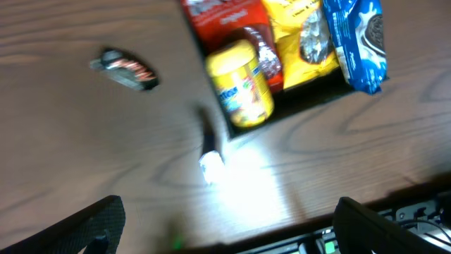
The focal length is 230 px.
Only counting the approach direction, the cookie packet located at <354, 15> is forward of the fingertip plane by 18.2cm.
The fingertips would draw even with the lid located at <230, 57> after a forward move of 17.5cm.
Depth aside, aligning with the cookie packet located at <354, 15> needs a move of 12.8cm to the right and 7.3cm up.
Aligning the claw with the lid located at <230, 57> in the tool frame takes 0.4cm to the right and 3.2cm up.
